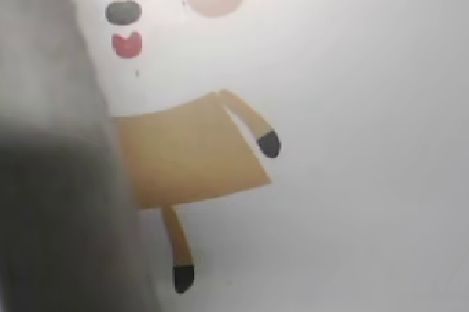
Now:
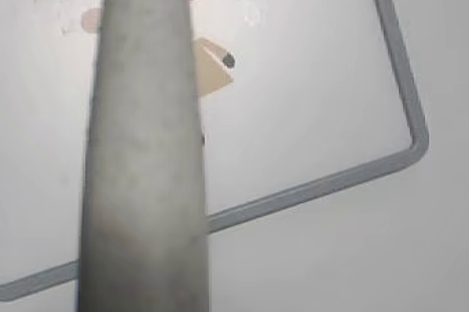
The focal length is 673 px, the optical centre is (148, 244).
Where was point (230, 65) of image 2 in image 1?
[271, 152]
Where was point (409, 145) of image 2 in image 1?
out of view
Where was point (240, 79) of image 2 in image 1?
[284, 181]
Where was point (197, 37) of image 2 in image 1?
[217, 87]
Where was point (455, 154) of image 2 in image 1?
out of view
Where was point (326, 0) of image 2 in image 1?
out of view
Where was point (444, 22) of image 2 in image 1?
out of view
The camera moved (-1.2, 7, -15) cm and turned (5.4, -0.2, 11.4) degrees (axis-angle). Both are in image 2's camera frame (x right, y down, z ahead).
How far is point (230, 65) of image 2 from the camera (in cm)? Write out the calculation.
In image 1: (271, 152)
Lens distortion: small
Without the rotation = (271, 152) rotated by (-5.4, 0.2, -11.4) degrees = (258, 193)
Disparity in y = 193 - 65 = 128 px
Pixels from centre = 193 - 244 = -51 px
Depth = (focal length * move down - pixels from centre * move ahead) / disparity = (673 * 7 - (-51) * (-15)) / 128 = (4711 - 765) / 128 = 3946 / 128 = 30.8 cm
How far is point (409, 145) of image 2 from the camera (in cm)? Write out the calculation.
In image 1: out of view, so can't triangulate
Depth by eye ~ 31.6 cm
